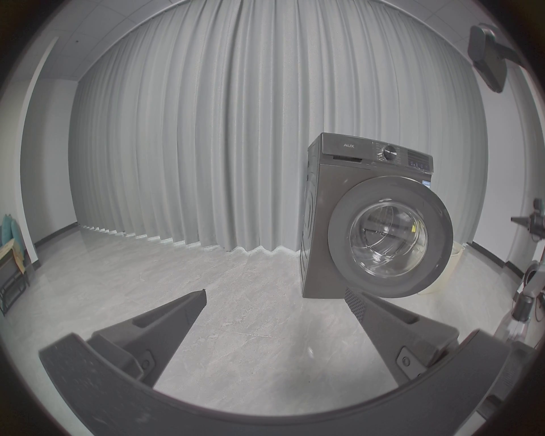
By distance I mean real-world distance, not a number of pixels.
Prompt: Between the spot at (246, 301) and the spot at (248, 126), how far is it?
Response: 1.150 m

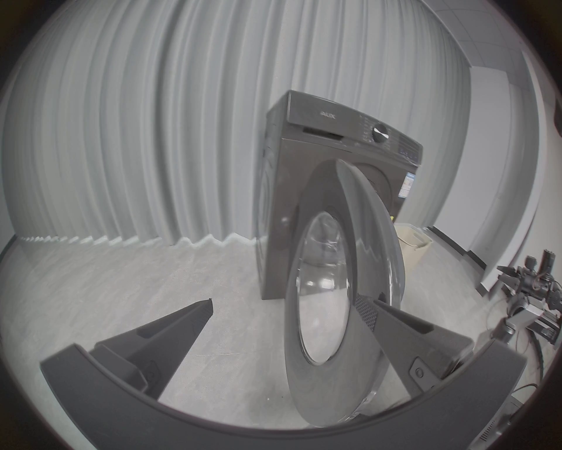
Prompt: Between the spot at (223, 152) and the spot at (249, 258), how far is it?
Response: 0.670 m

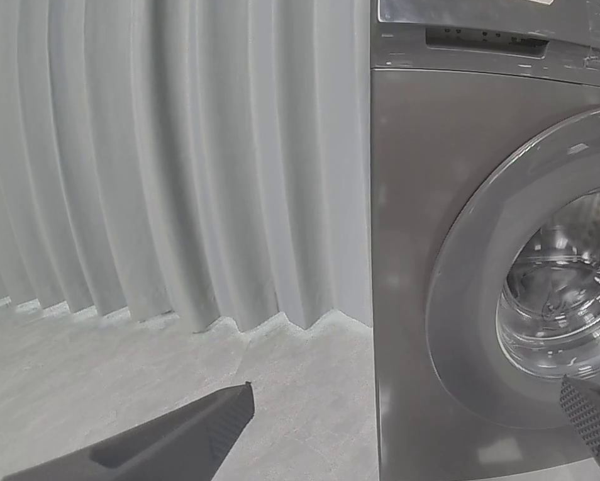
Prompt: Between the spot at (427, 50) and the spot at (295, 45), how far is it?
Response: 0.602 m

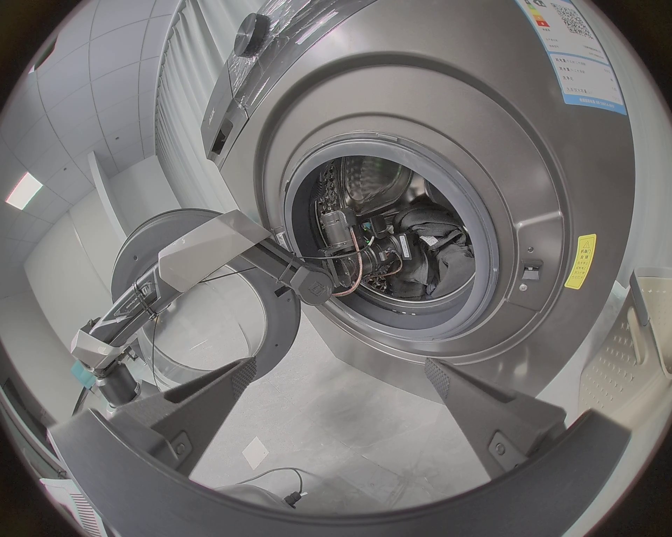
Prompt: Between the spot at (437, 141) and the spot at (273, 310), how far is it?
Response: 0.396 m

